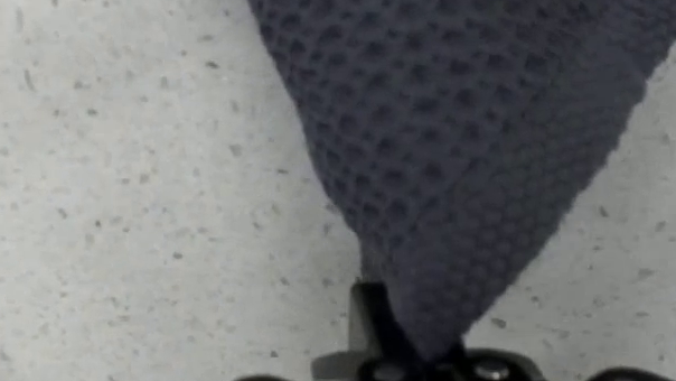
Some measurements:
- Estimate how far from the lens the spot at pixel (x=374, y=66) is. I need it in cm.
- 16 centimeters
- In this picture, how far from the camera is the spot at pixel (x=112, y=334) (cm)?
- 23 centimeters
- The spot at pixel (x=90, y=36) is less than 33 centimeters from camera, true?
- Yes
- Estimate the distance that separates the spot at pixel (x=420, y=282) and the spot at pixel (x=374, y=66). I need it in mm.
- 42 millimeters
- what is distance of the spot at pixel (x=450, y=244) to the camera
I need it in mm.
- 147 millimeters
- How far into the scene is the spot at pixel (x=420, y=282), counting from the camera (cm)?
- 15 centimeters
